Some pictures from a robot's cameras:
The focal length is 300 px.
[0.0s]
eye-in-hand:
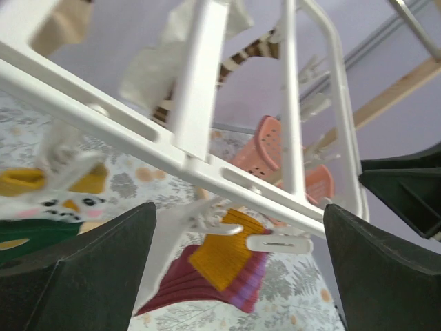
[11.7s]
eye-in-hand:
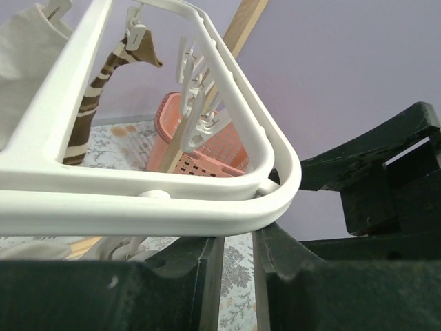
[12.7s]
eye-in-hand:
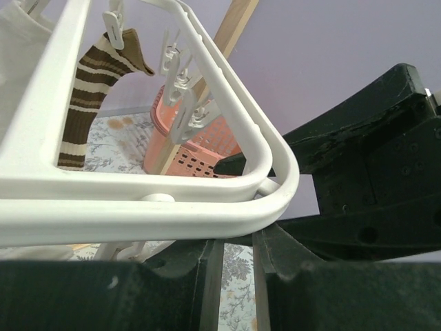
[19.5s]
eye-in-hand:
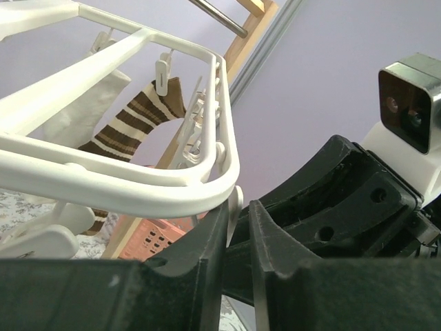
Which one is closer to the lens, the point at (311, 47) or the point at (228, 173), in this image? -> the point at (228, 173)
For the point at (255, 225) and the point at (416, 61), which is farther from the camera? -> the point at (416, 61)
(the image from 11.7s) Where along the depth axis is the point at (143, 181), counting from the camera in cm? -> 9.0 cm
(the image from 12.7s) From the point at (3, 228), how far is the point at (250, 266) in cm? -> 68.4 cm
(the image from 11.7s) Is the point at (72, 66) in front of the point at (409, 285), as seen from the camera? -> no
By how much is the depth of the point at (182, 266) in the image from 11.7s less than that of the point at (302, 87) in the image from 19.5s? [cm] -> 70.4 cm
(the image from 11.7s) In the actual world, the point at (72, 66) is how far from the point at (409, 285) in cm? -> 14.5 cm
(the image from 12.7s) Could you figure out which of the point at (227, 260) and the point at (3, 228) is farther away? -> the point at (227, 260)
